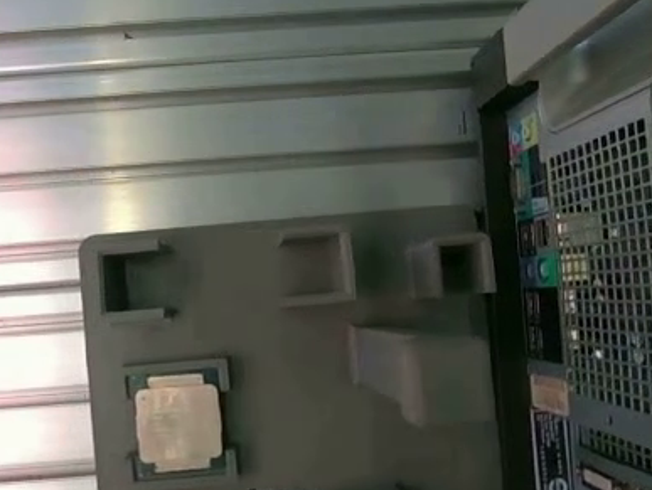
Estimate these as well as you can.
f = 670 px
| the spot at (381, 401) depth estimate | 363 millimetres |
| 3D dist the spot at (105, 425) to the spot at (275, 383) | 93 millimetres |
| point-to-point distance the spot at (145, 332)–the spot at (381, 401) | 132 millimetres |
| estimated depth of the spot at (145, 332) | 347 millimetres |
| the spot at (69, 66) depth | 358 millimetres |
| range to the spot at (275, 383) | 355 millimetres |
| estimated depth of the spot at (342, 271) | 331 millimetres |
